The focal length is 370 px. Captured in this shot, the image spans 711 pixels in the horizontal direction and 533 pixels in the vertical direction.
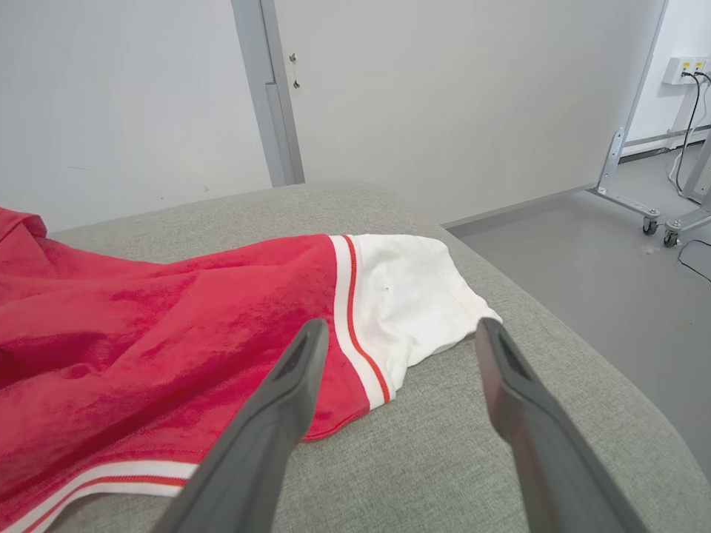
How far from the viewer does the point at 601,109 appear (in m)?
0.945

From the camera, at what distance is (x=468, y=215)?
97.5 centimetres

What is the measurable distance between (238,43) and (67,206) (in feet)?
1.061

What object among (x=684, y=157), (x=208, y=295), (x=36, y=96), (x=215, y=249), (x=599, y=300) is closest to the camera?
(x=208, y=295)

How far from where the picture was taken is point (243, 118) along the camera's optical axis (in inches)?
22.53

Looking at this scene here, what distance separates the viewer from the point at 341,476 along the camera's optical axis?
0.185 meters

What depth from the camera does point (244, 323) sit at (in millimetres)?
209

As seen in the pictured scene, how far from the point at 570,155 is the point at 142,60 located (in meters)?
1.025

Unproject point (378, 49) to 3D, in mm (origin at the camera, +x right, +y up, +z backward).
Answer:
(41, 402, -671)

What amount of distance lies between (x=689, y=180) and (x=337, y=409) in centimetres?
131.5

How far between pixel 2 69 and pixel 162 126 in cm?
17.1

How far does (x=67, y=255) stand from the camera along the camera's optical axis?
30.4 cm

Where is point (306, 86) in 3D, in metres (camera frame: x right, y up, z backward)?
(-0.087, 0.319, -0.656)

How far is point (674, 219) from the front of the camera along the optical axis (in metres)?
0.982

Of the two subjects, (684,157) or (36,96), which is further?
(684,157)

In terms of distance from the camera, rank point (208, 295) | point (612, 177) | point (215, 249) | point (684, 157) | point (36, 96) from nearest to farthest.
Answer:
1. point (208, 295)
2. point (215, 249)
3. point (36, 96)
4. point (612, 177)
5. point (684, 157)

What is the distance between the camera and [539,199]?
1.047 metres

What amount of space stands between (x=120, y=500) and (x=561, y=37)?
1051 mm

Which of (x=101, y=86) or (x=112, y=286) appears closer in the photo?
(x=112, y=286)

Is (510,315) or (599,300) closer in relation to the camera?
(510,315)

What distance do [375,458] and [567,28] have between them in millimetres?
991

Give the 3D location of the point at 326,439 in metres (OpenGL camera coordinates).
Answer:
(-0.016, -0.093, -0.199)

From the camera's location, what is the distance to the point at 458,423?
0.200 m
